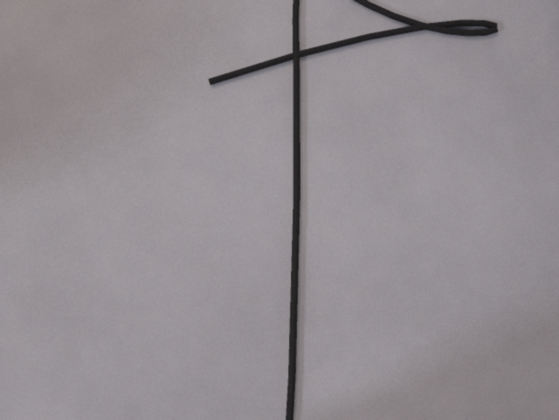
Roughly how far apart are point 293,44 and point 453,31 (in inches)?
2.92

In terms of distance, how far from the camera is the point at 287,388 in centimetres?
27.9

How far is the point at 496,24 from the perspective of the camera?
324 millimetres

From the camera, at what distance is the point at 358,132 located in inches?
12.24

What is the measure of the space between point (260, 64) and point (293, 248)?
0.084 metres

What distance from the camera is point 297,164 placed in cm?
30.3

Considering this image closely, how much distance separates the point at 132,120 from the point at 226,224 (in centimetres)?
6.3

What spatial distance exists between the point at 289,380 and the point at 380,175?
0.313 ft

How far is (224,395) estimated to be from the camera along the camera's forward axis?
0.280 metres

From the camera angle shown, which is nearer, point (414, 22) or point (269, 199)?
point (269, 199)

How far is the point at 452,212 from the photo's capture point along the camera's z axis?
303mm

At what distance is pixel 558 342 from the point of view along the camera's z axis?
0.291 m

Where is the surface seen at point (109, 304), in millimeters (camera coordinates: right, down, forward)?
(-69, 38, 287)

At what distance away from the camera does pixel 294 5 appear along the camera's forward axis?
1.059 feet

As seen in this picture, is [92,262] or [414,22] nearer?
[92,262]

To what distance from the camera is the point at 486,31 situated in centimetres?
32.3

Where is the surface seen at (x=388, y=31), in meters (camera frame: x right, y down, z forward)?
(0.050, -0.081, 0.321)

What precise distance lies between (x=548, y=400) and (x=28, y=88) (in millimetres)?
256

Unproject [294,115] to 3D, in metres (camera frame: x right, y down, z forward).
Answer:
(0.007, -0.041, 0.309)

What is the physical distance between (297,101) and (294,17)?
1.63 inches

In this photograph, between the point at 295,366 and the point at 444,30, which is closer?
the point at 295,366
